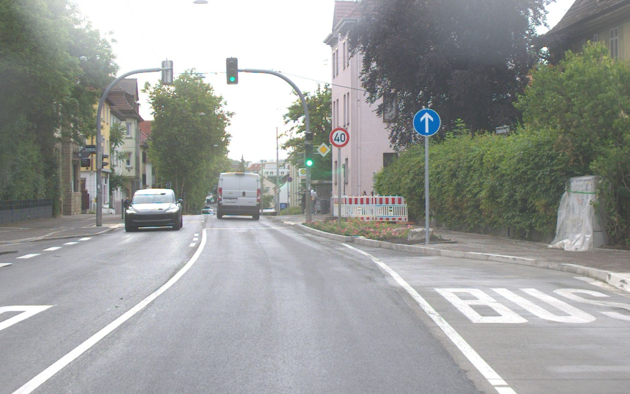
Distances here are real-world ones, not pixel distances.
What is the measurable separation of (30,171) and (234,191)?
945cm

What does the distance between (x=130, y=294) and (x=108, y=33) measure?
4394cm

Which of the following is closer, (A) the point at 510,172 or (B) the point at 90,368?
(B) the point at 90,368

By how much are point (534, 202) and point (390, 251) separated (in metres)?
4.20

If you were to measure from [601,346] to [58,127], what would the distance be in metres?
58.9

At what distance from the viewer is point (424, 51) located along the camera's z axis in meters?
44.2

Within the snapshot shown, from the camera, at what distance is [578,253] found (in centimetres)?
2269

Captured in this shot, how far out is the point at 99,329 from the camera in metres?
11.7

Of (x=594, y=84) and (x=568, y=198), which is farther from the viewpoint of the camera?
(x=568, y=198)

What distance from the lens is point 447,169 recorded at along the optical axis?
34.7m

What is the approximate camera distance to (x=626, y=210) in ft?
75.3

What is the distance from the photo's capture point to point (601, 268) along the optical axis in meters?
18.7

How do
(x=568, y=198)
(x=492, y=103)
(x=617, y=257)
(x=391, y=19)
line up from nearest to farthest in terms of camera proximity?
(x=617, y=257) → (x=568, y=198) → (x=492, y=103) → (x=391, y=19)

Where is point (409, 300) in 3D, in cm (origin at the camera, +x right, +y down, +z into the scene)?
(120, 130, 1478)

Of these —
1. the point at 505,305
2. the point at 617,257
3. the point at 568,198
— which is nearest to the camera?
the point at 505,305

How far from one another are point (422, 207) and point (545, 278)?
22961 mm

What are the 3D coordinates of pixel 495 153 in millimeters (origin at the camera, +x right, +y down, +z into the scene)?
(4544, -1093, 29324)

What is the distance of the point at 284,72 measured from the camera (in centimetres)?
4532

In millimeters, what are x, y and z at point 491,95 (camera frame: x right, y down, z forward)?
(6466, -3692, 42606)

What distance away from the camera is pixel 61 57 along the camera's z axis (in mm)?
43916

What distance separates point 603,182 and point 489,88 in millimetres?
19093

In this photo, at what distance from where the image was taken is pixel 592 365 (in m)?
9.63

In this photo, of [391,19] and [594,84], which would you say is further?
[391,19]
